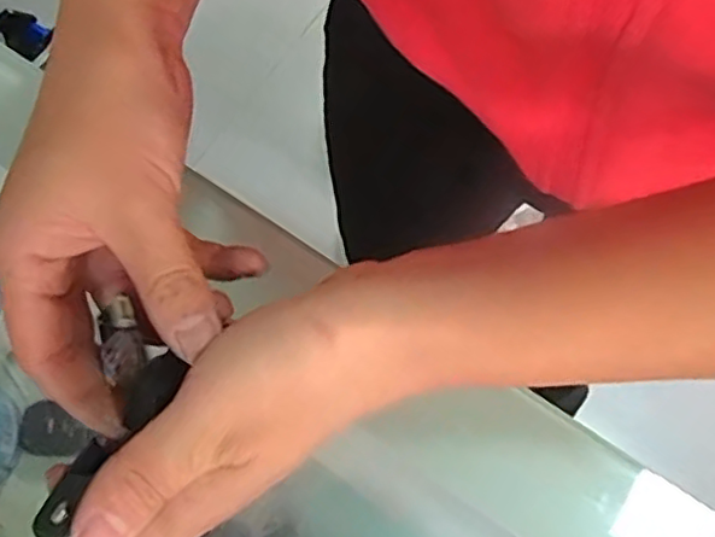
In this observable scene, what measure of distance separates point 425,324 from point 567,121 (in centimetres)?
13.6

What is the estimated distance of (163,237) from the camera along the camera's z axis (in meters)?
0.209

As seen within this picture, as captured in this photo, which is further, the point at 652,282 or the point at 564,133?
the point at 564,133

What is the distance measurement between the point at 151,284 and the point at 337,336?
0.058 meters

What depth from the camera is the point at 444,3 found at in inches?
10.89

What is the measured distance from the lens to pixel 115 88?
0.658 feet

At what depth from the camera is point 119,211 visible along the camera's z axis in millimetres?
207

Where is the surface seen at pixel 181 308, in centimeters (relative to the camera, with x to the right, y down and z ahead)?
(-5.1, 1.2, 21.0)

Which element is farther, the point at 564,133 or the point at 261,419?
the point at 564,133

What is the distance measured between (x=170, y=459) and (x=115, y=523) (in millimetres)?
22

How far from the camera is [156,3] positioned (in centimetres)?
22.0

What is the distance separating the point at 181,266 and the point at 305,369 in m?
0.050

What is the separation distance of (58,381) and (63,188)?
58mm

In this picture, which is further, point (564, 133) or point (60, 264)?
point (564, 133)

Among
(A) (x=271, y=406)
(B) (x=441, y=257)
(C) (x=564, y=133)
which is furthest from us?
(C) (x=564, y=133)

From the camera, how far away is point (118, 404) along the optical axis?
22.0 cm

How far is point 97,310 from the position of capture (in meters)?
0.246

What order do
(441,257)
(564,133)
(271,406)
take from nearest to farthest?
(271,406) → (441,257) → (564,133)

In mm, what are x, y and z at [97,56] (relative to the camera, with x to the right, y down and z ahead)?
(-75, -61, 202)

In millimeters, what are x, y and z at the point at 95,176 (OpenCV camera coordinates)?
(-75, -26, 204)

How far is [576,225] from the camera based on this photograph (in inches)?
8.60

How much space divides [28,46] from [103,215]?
1.126m

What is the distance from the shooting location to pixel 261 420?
0.626ft
